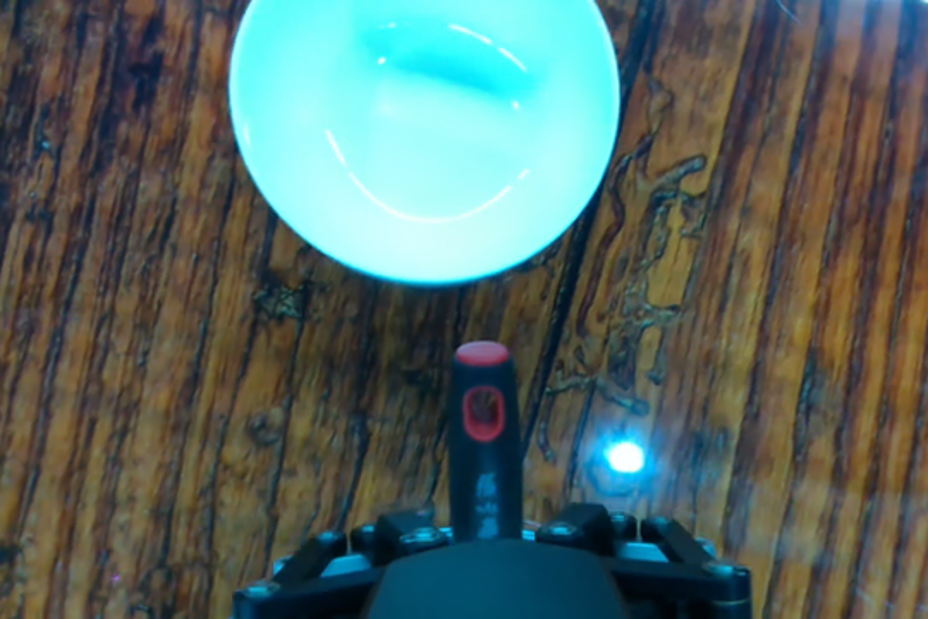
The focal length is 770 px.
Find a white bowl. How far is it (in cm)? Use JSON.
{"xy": [427, 109], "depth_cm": 37.5}
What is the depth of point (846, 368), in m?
0.401
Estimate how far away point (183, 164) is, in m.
0.373
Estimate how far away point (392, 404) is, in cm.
37.8
